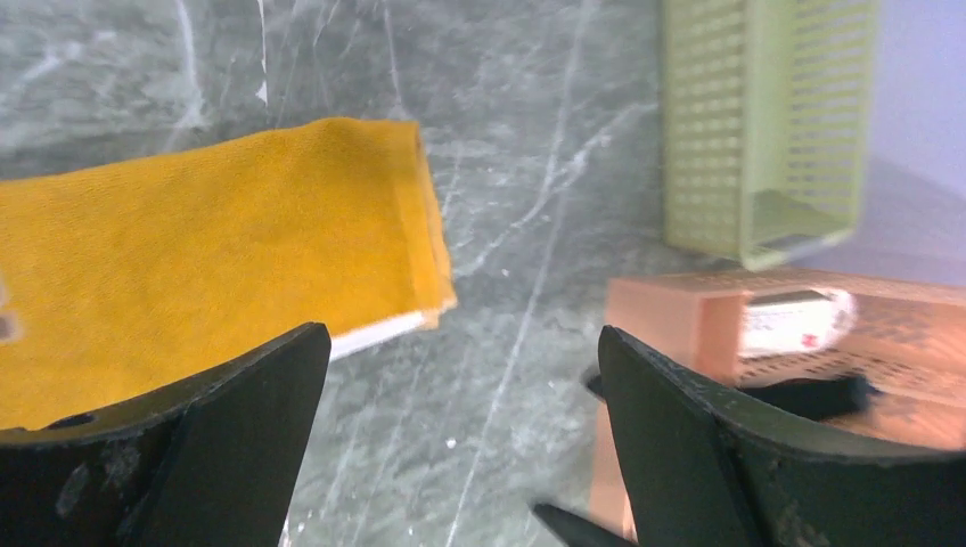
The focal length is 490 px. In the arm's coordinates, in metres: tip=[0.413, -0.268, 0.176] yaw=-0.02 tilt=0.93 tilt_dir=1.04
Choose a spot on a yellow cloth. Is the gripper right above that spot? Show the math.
Yellow cloth: pixel (179, 253)
Where the gripper would land: (326, 281)
Error right in the image ≈ -0.069 m
Error up in the image ≈ 0.018 m
Image right, in the arm's axes = (cos(yaw), sin(yaw)) = (cos(-0.02), sin(-0.02)) = (1.000, -0.020)
Image up, in the arm's axes = (-sin(yaw), cos(yaw)) = (0.020, 1.000)
Move = error right × image right + error up × image up = -0.069 × (1.000, -0.020) + 0.018 × (0.020, 1.000) = (-0.069, 0.019) m
Target = tip + move = (0.413, -0.268) + (-0.069, 0.019) = (0.344, -0.249) m
Distance to move = √((-0.069)² + 0.019²) = 0.072 m
Lined up (within 0.02 m)? 0.072 ≥ 0.02, so no
